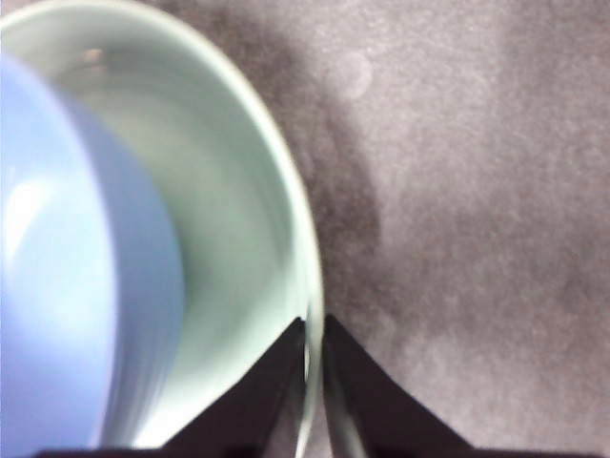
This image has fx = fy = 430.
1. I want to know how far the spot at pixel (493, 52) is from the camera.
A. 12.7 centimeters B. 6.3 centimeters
A.
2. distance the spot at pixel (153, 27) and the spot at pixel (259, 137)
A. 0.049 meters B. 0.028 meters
A.
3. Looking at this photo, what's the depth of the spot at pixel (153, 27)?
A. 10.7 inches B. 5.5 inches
B.
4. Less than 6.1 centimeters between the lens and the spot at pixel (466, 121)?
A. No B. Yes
A.
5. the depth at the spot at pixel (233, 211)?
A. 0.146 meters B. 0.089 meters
A.
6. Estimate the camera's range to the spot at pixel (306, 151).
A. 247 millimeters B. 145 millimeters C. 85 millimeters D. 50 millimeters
B.
